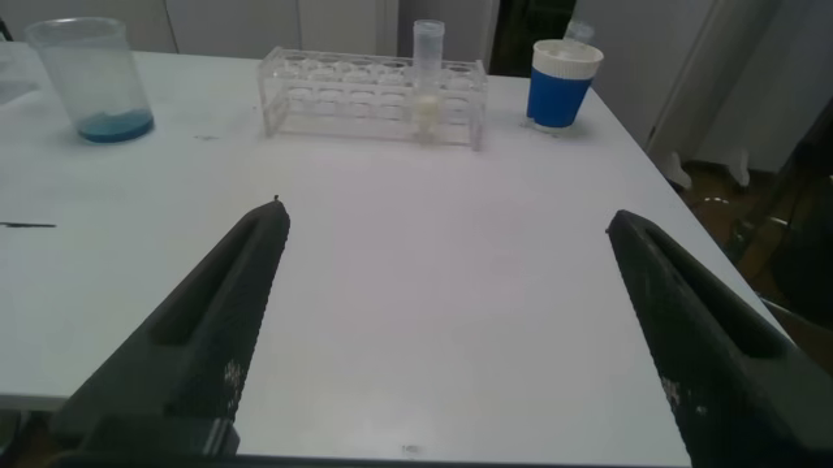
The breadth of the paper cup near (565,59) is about 6.3 cm.
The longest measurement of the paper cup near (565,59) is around 10.0 cm.
